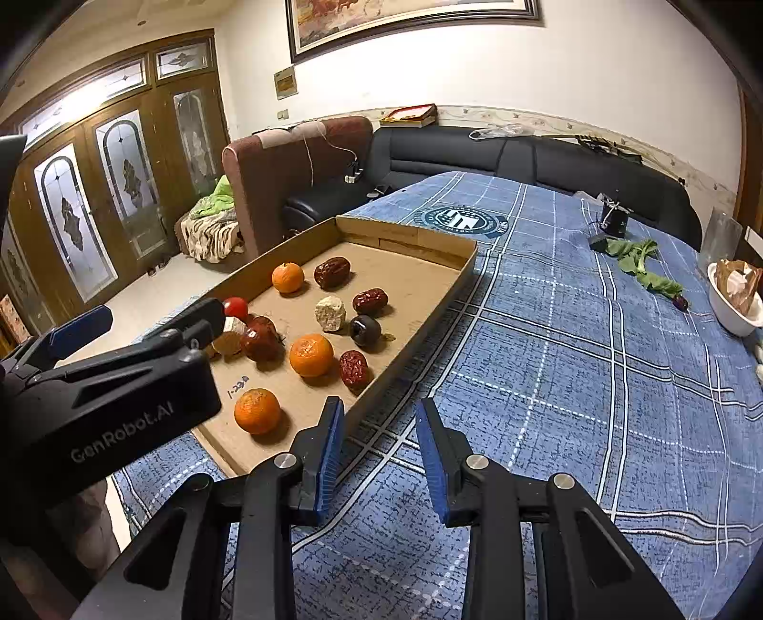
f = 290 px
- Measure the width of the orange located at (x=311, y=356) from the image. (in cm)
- 3.2cm.
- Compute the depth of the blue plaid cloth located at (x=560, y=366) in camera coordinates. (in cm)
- 20.9cm.
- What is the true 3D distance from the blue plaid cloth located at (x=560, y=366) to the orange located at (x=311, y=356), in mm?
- 200mm.
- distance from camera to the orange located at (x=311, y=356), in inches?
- 8.0in.
